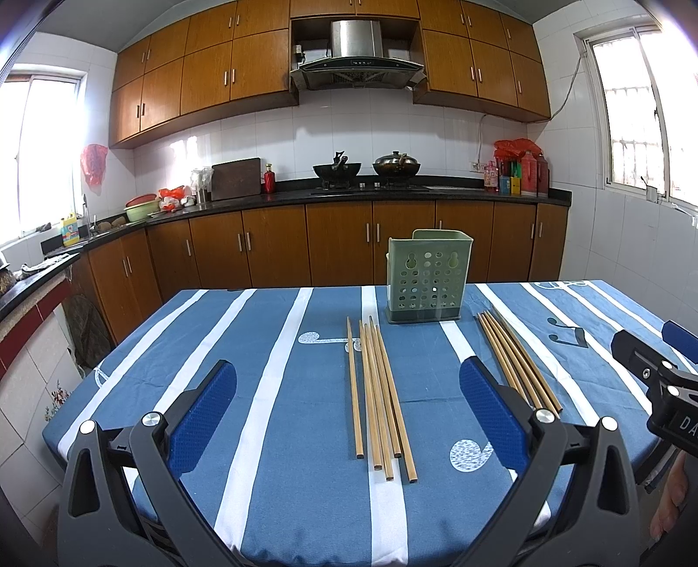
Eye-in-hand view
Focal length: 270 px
Query: Estimate depth: the green perforated utensil holder seen at (425, 279). (in centimetres)
Result: 41.5
Query: Pick the farther one: the spot at pixel (300, 199) or the spot at pixel (271, 306).
Result: spot at pixel (300, 199)
Query: Looking at this photo, would you say the spot at pixel (185, 435) is nearer to the camera than the spot at pixel (313, 236)? Write 1 for yes and 0 for no.
Result: 1
Query: depth from camera for the spot at pixel (451, 385)
(in centimetres)
Result: 29.9
Query: please estimate depth for the spot at pixel (403, 131)
(in centimetres)
Result: 183.9
Query: Tell me the distance from the viewpoint to the spot at pixel (175, 88). (in centimetres)
Result: 126.5
